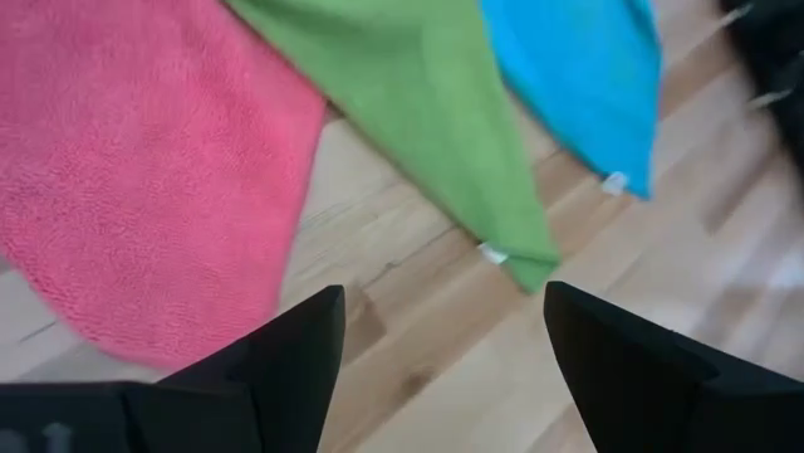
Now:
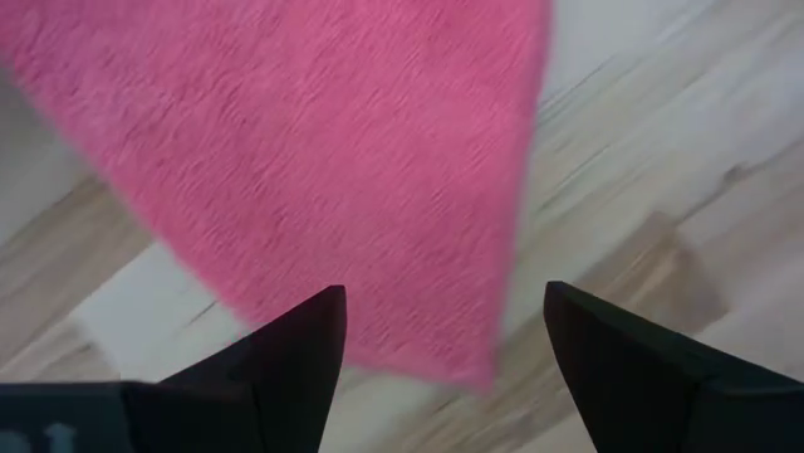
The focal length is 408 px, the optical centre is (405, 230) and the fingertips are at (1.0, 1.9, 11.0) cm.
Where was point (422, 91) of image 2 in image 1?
[238, 202]
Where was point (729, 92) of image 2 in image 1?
[387, 228]
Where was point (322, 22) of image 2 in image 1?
[180, 155]
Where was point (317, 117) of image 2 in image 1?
[166, 207]
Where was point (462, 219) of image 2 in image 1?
[252, 276]
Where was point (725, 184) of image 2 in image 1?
[386, 269]
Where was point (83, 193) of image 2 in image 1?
out of view
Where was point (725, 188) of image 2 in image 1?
[386, 271]
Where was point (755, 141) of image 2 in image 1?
[398, 251]
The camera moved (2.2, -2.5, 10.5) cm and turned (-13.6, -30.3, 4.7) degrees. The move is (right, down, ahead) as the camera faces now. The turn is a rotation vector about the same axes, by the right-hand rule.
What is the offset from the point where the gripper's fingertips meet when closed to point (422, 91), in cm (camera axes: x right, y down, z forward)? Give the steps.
Same point in image 1: (238, 202)
Lens distortion: small, but there's too little parallax to triangulate reliably
Depth ≈ 12.3 cm
Right of the camera = (x − centre x) × depth / focal length = (422 − 405) × 12.3 / 408 = 0.5 cm
Down from the camera = (y − centre y) × depth / focal length = (91 − 230) × 12.3 / 408 = -4.2 cm
From the fingertips = (right, down, depth) − fingertips = (0.5, -4.2, 12.3) − (1.0, 1.9, 11.0) = (-0.5, -6.1, 1.3) cm
If I closed now, would that point be between the fingertips? no
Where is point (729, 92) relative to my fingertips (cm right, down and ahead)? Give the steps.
Same point in image 1: (387, 228)
Lens distortion: small
With the camera's turn undone = (387, 228) rotated by (13.6, 30.3, -4.7) degrees = (619, 112)
Disparity in x = 619 − 729 = -110 px
Pixels from centre = 619 − 405 = 214 px
Depth = (focal length × move right − pixels from centre × move ahead) / disparity = (408 × 2.2 − 214 × 10.5) / (-110) = (897.6 − 2247) / (-110) = -1349.4 / (-110) = 12.3 cm
Right of the camera = (x − centre x) × depth / focal length = (729 − 405) × 12.3 / 408 = 9.8 cm
Down from the camera = (y − centre y) × depth / focal length = (92 − 230) × 12.3 / 408 = -4.2 cm
From the fingertips = (right, down, depth) − fingertips = (9.8, -4.2, 12.3) − (1.0, 1.9, 11.0) = (8.8, -6.1, 1.3) cm
If I closed now, would that point be between the fingertips? no
